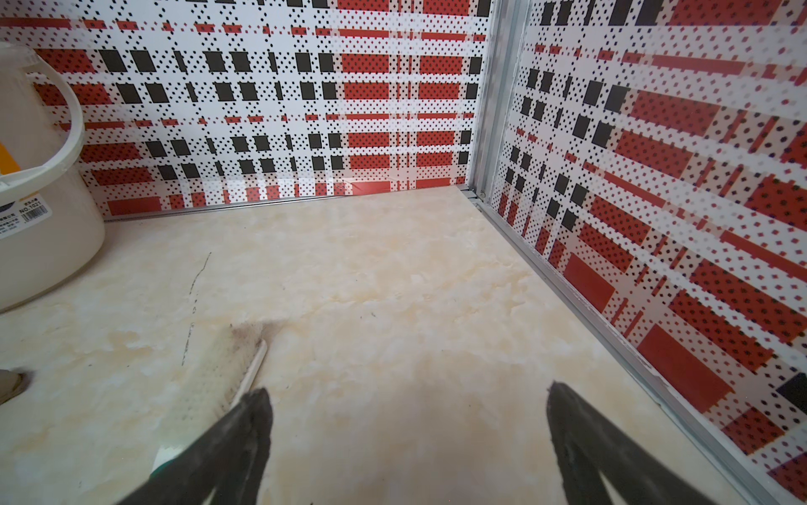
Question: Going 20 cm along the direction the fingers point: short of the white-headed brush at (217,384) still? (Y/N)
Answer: N

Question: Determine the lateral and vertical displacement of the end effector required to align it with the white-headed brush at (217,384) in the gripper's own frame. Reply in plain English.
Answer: Move the gripper 14.6 cm left and 9.4 cm down.

